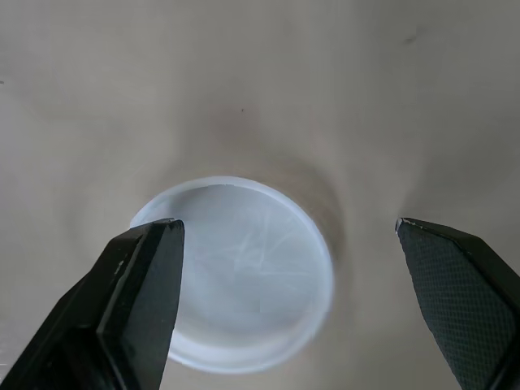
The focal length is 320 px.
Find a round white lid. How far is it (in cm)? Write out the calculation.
Pixel: (243, 272)
Edges: (211, 177), (267, 367)
Size in the image = √((267 - 211)² + (367 - 177)²) = 198 px
True size ≈ 6.8 cm
Depth = focal length · true size / size in the image = 320 · 6.8 / 198 = 11.0 cm
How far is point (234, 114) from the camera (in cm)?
9.9
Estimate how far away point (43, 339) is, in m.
0.06
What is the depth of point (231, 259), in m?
0.11
